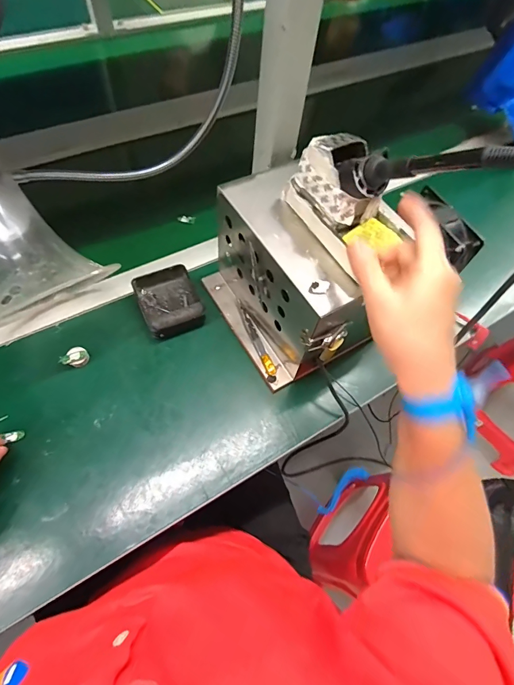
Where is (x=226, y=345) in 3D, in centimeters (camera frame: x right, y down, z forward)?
(-4.1, 0.4, 49.2)

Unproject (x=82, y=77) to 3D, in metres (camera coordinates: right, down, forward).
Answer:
(-0.414, -0.628, 0.859)

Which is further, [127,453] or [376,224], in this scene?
[127,453]

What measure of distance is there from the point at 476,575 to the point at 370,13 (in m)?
1.660

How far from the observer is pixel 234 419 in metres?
0.448

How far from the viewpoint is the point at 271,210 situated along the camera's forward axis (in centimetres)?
41.7

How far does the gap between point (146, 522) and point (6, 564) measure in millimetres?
133

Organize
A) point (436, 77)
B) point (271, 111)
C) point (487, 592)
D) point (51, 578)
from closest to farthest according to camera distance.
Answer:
point (487, 592)
point (51, 578)
point (271, 111)
point (436, 77)

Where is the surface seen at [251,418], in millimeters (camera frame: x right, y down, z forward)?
(-7, 94, 452)

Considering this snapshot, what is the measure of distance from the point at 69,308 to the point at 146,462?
0.238 m

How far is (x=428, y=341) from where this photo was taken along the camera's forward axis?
0.252 metres

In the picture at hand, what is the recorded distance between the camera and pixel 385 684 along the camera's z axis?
20.8cm

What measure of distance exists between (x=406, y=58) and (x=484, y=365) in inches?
35.07

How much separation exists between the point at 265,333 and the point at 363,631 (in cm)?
32.0

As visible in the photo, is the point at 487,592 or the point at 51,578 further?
the point at 51,578

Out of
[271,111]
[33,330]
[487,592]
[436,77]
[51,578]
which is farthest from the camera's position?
[436,77]

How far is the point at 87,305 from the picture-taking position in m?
0.501

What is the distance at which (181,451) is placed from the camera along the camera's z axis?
1.381ft

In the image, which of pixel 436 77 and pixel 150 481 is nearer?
pixel 150 481

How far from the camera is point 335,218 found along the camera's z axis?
36.0 cm

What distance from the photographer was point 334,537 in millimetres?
870

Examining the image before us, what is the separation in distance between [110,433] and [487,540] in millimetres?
384

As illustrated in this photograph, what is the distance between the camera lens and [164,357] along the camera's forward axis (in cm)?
47.2
